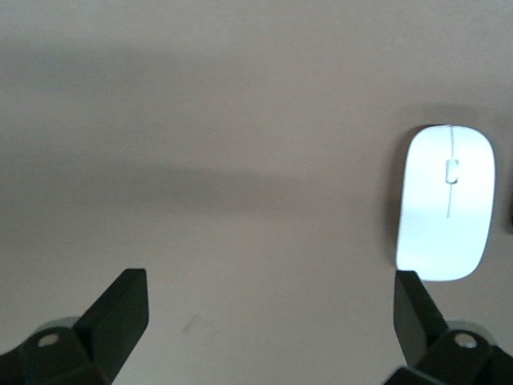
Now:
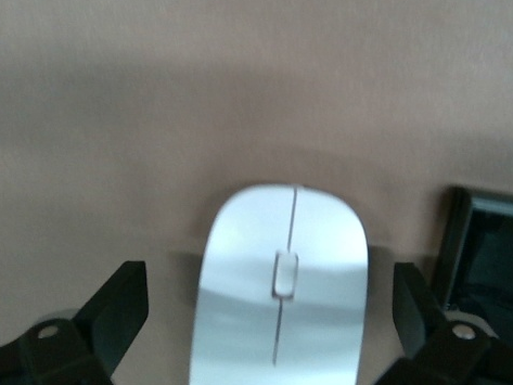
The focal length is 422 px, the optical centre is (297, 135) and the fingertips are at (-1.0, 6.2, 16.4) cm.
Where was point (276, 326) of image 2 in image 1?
[448, 198]
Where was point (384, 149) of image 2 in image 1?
[495, 100]
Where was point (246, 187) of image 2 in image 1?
[422, 129]
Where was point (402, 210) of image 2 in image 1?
[506, 133]
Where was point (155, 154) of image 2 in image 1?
[366, 117]
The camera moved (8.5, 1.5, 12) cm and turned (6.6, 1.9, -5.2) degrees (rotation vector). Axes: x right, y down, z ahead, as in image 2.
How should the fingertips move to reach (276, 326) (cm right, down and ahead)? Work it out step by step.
In image 1: (448, 198)
Lens distortion: small
With the camera's turn undone = (448, 198) rotated by (-6.6, -1.9, 5.2) degrees = (427, 261)
Disparity in x = 427 - 276 = 151 px
Pixels from centre = 427 - 297 = 130 px
Depth = (focal length × move right - pixels from centre × move ahead) / disparity = (422 × 8.5 - 130 × 12) / 151 = (3587 - 1560) / 151 = 2027 / 151 = 13.4 cm
Right of the camera = (x - centre x) × depth / focal length = (276 - 297) × 13.4 / 422 = -0.7 cm
Down from the camera = (y - centre y) × depth / focal length = (326 - 135) × 13.4 / 422 = 6.1 cm
Offset = (right, down, depth) - fingertips = (-0.7, 6.1, 13.4) - (-1.0, 6.2, 16.4) = (0.3, -0.1, -3.0) cm
Between the fingers? maybe
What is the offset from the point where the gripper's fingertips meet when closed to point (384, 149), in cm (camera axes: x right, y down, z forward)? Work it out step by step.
In image 1: (495, 100)
Lens distortion: small
With the camera's turn undone = (495, 100) rotated by (-6.6, -1.9, 5.2) degrees = (478, 166)
Disparity in x = 478 - 384 = 94 px
Pixels from centre = 478 - 297 = 181 px
Depth = (focal length × move right - pixels from centre × move ahead) / disparity = (422 × 8.5 - 181 × 12) / 94 = (3587 - 2172) / 94 = 1415 / 94 = 15.1 cm
Right of the camera = (x - centre x) × depth / focal length = (384 - 297) × 15.1 / 422 = 3.1 cm
Down from the camera = (y - centre y) × depth / focal length = (149 - 135) × 15.1 / 422 = 0.5 cm
Offset = (right, down, depth) - fingertips = (3.1, 0.5, 15.1) - (-1.0, 6.2, 16.4) = (4.1, -5.7, -1.3) cm
Between the fingers? no
